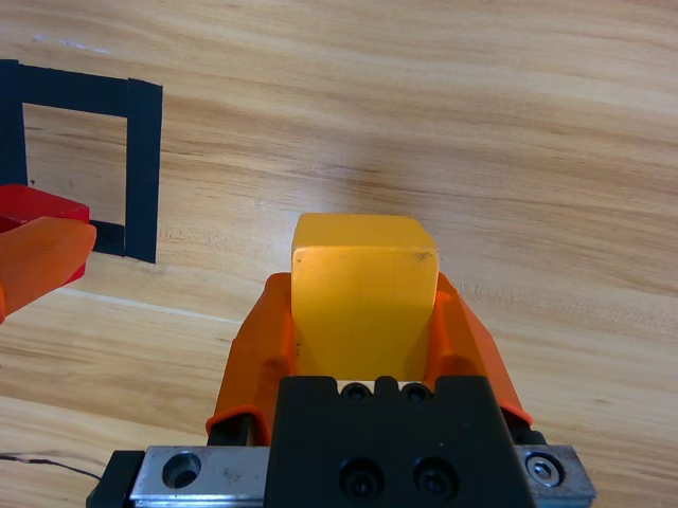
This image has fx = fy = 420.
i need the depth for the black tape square About 0.23 m.
